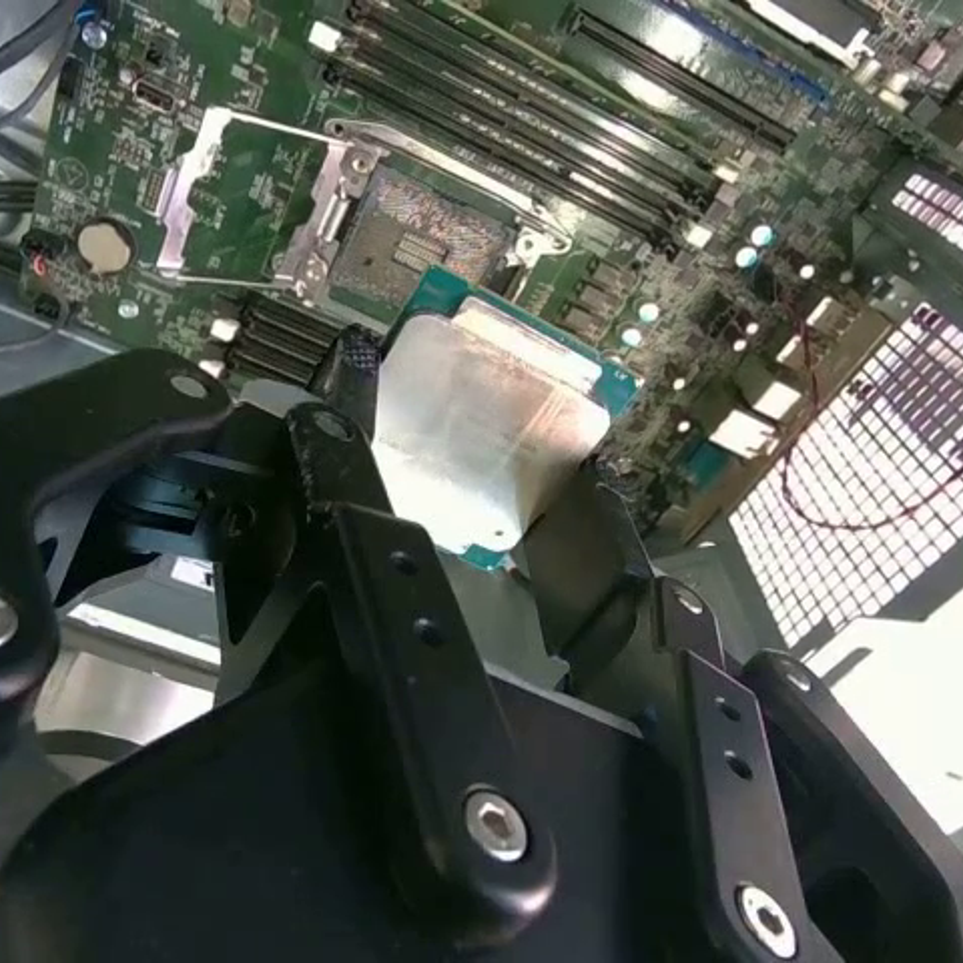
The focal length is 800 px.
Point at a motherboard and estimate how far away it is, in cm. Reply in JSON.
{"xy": [649, 171], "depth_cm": 29.0}
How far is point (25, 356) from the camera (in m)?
0.307
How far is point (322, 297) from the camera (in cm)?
32.2
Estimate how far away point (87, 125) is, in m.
0.288
